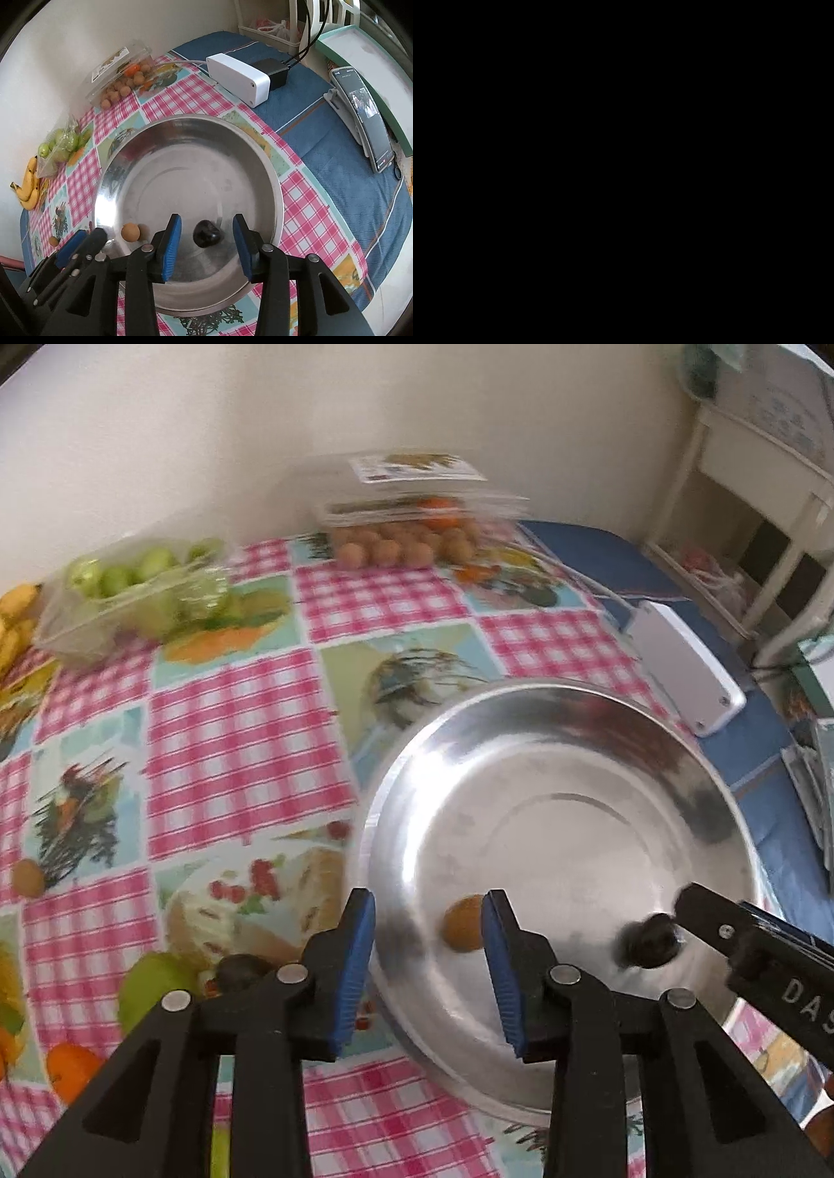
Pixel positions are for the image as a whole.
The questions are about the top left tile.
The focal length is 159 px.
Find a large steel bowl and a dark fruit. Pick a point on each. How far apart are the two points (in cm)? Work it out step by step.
Large steel bowl: pixel (258, 160), depth ≈ 14.8 cm
Dark fruit: pixel (207, 236), depth ≈ 14.4 cm
Offset across the image ≈ 8.8 cm
Depth offset = 14.8 − 14.4 = 0.4 cm
Straight-line distance = √(offset across the image² + depth offset²) = √(8.8² + 0.4²) = 8.8 cm
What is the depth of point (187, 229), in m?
0.173
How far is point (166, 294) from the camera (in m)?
0.138
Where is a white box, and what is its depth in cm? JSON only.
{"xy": [237, 78], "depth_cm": 18.4}
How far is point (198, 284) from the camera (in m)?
0.146
